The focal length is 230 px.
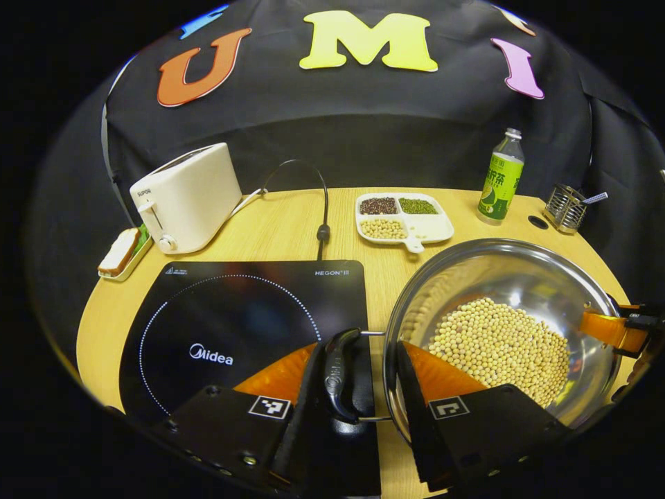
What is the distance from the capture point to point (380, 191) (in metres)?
0.435

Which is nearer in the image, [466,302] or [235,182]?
[466,302]

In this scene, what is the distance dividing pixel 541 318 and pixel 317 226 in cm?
34.8

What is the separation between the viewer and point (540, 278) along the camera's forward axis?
15.4 cm

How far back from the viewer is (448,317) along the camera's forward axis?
0.587 ft

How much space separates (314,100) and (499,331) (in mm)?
599

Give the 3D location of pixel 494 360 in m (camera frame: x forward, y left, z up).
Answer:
(0.134, -0.139, -0.114)

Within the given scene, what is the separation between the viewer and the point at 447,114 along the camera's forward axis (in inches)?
16.05

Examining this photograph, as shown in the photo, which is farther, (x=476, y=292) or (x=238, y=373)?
(x=476, y=292)

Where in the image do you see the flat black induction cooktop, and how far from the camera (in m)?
[235, 312], 0.180 m

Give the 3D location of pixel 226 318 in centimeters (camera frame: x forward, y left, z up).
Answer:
(17.4, 9.7, -6.8)

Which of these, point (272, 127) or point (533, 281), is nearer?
point (533, 281)

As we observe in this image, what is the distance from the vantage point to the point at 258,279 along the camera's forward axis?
8.39 inches

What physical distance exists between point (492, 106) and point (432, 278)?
1.935 ft

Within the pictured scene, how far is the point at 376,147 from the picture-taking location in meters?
0.490

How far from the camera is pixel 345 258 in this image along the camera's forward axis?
281mm

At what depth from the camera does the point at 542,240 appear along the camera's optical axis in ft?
0.845

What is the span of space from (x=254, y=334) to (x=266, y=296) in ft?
0.147
